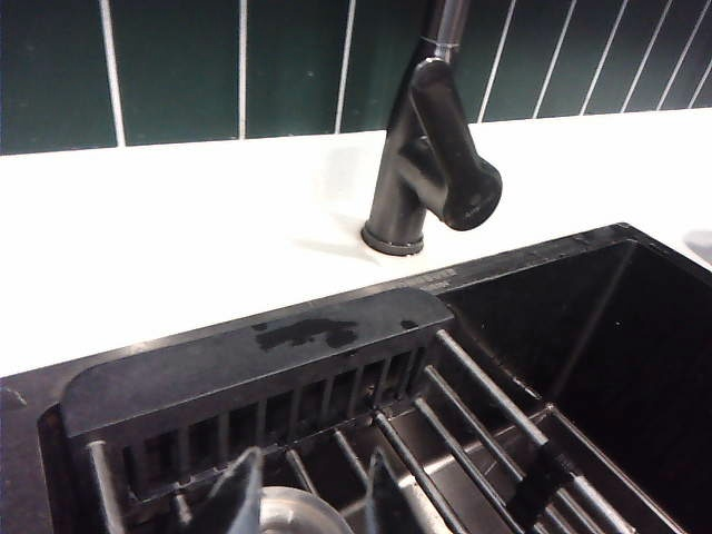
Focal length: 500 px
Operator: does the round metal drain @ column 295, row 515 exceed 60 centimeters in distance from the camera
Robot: no
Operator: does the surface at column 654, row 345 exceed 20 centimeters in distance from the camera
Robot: yes
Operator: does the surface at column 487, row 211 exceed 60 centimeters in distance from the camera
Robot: no
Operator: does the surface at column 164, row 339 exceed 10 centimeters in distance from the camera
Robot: yes
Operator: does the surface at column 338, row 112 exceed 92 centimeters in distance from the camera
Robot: no
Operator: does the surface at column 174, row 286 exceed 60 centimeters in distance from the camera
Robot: no
